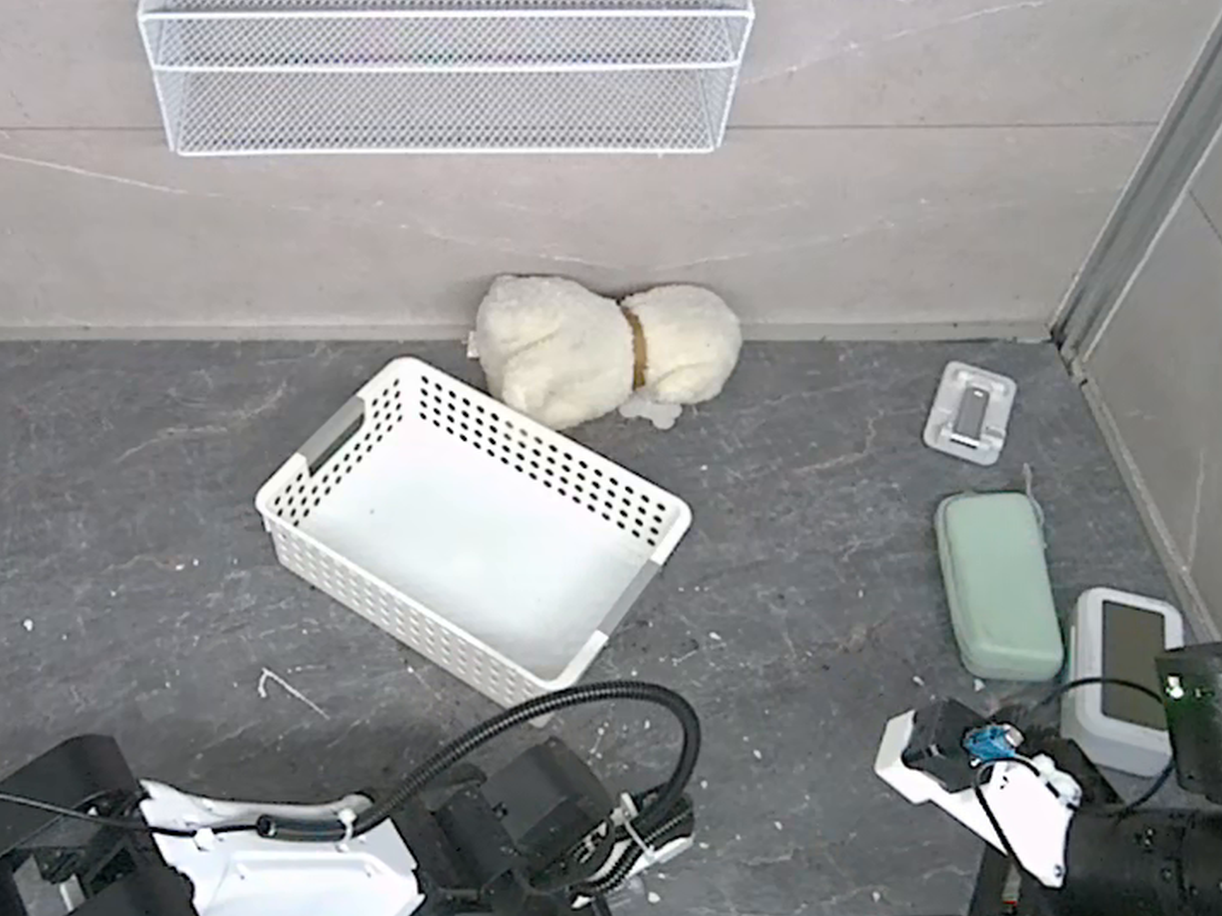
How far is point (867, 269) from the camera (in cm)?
121.3
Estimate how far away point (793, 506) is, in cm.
110.3
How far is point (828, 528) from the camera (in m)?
1.09
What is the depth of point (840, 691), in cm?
98.9
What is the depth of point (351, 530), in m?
1.08
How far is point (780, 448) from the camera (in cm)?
115.0
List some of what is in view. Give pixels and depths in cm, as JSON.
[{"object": "small clear plastic case", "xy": [973, 402], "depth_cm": 115.9}, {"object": "cream plush toy", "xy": [564, 352], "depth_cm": 108.8}]
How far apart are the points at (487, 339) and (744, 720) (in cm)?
38.7
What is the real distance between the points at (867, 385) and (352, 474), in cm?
50.7
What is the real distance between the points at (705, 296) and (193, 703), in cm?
58.1
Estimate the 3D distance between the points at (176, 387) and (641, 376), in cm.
44.1
